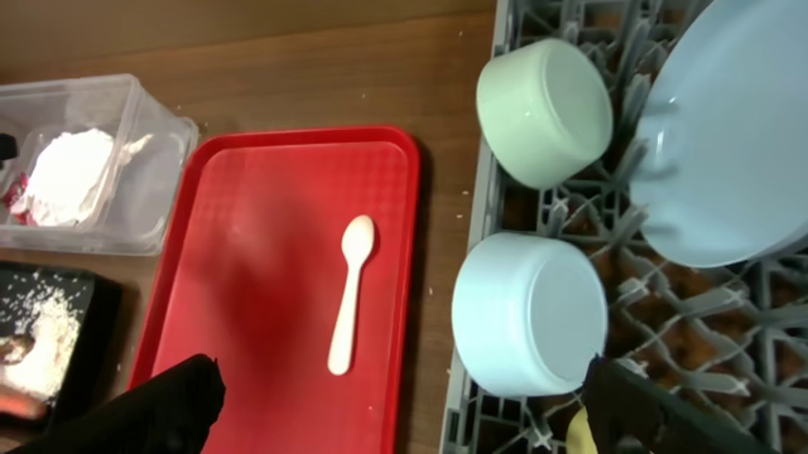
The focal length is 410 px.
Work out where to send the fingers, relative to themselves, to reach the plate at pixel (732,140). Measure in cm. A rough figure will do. 22 cm to the right, then 1 cm up, then 20 cm forward.
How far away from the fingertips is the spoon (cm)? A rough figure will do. About 31 cm.
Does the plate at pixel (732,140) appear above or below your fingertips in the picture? Above.
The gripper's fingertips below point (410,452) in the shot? No.
